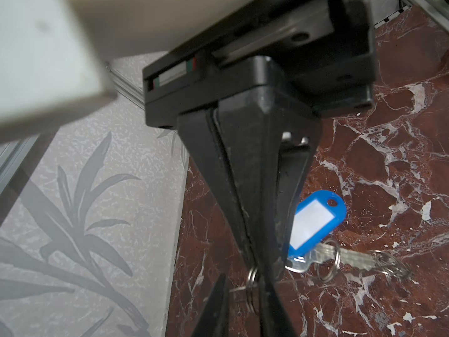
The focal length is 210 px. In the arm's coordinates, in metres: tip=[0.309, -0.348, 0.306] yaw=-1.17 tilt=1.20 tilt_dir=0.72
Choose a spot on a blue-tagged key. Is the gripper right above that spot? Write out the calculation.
Blue-tagged key: at (321, 213)
Where the gripper would land: (378, 311)
Gap right in the image ≈ 0.028 m (measured parallel to the ground, though from here the point appears left of the landing spot)
Gap up in the image ≈ 0.040 m
Image right, in the arm's axes = (cos(yaw), sin(yaw)) = (cos(-1.17), sin(-1.17)) = (0.390, -0.921)
Image up, in the arm's axes = (-sin(yaw), cos(yaw)) = (0.921, 0.390)
Move = gap right × image right + gap up × image up = 0.028 × (0.390, -0.921) + 0.040 × (0.921, 0.390) = (0.048, -0.010) m
New position = tip + move = (0.309, -0.348) + (0.048, -0.010) = (0.357, -0.358) m
Distance to move = √(0.048² + (-0.010)²) = 0.049 m
Lined up (within 0.02 m)? 0.049 ≥ 0.02, so no
